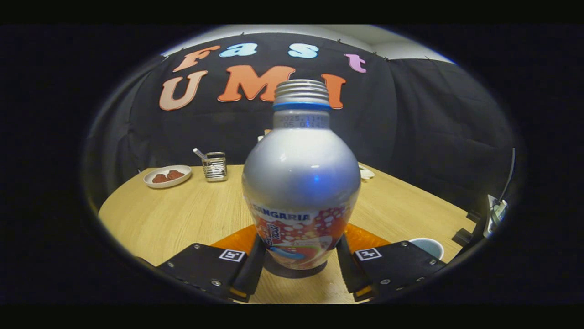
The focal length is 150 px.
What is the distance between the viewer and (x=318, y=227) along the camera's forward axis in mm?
76

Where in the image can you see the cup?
[428,246]

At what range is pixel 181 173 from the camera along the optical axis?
0.425 m

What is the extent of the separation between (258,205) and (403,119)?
3.677ft

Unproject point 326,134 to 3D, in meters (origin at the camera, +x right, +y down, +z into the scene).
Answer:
(0.017, -0.023, 0.077)

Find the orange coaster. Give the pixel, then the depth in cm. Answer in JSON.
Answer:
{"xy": [234, 241], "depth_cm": 9.8}

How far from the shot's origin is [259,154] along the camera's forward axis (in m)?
0.075

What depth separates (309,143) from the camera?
0.071 meters

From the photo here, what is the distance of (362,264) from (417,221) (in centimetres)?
34.0

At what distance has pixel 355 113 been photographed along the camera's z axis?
28.54 inches

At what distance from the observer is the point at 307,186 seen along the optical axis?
0.066 m

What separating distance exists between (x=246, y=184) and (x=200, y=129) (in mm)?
665

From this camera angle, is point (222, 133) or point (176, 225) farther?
point (222, 133)

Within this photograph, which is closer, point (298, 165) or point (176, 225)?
point (298, 165)

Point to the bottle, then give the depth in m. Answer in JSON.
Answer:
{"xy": [300, 192], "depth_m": 0.066}

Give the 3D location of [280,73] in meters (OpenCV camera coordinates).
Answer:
(-0.068, -0.509, 0.548)

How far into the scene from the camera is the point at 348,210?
0.265 feet

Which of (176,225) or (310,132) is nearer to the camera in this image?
(310,132)

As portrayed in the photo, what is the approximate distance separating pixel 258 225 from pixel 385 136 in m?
1.025

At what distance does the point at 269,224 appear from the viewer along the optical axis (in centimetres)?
8.0
